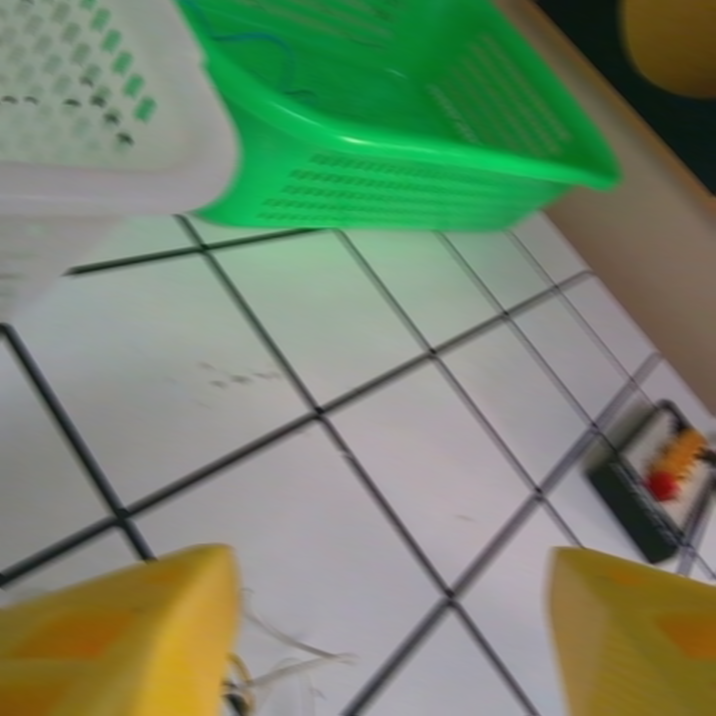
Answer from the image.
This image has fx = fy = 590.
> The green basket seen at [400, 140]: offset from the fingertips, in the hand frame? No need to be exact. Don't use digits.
right: one centimetre, up: four centimetres, forward: twenty centimetres
